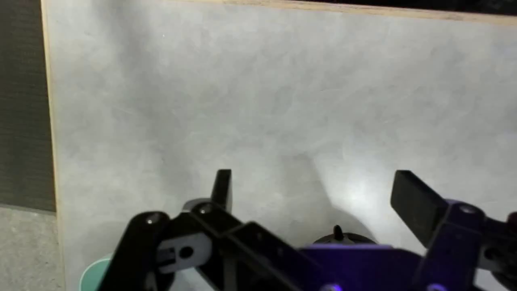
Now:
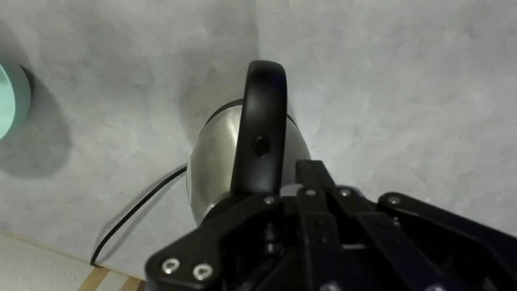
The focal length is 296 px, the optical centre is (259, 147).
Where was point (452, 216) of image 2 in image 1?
on the gripper
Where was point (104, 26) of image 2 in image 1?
hidden
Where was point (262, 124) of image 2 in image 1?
out of view
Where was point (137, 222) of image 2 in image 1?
out of view
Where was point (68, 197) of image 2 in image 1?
out of view
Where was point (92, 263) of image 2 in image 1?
out of view
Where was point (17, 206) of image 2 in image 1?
out of view
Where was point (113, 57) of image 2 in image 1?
hidden
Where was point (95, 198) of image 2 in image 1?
out of view
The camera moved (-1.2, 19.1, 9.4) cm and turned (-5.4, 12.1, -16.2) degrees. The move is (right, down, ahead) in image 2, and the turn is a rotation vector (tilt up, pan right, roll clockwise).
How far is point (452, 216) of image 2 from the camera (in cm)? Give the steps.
Same point in image 1: it moves with the camera, so can't triangulate
Depth ≈ 11.0 cm
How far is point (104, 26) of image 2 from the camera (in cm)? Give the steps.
Same point in image 1: hidden, so can't triangulate
Depth ≈ 41.5 cm
